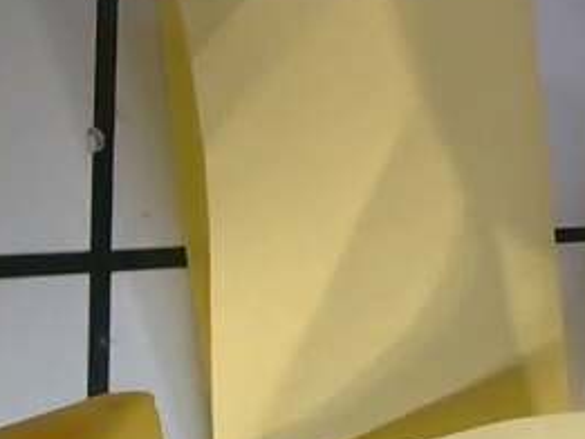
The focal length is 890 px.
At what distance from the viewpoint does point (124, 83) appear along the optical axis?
15.9cm

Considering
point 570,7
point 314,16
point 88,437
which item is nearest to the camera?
point 88,437

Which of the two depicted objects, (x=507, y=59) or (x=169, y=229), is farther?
(x=507, y=59)

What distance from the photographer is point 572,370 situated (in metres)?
0.232

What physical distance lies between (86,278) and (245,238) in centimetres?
3.0

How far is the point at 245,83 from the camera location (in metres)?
0.168

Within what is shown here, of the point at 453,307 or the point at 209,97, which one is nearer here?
the point at 209,97

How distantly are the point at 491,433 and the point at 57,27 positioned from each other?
0.432ft

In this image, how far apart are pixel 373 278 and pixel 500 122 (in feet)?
0.167

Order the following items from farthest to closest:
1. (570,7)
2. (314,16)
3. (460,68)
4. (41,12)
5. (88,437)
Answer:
1. (570,7)
2. (460,68)
3. (314,16)
4. (41,12)
5. (88,437)

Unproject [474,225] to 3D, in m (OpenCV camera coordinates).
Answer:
(0.042, 0.001, 0.202)

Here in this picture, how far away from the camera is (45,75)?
151 millimetres

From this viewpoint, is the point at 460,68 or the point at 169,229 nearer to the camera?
the point at 169,229

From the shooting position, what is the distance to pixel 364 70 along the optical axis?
18.3cm

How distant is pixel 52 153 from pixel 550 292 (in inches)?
4.94

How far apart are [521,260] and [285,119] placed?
74mm

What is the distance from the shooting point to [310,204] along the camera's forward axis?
17.7cm

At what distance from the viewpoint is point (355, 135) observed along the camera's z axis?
7.17 inches

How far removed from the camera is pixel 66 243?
0.155 m

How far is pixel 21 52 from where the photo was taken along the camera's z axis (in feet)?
0.488

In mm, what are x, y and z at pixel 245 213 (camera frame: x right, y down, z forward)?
(-9, -1, 169)

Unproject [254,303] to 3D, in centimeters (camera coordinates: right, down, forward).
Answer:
(-0.7, 1.5, 17.2)
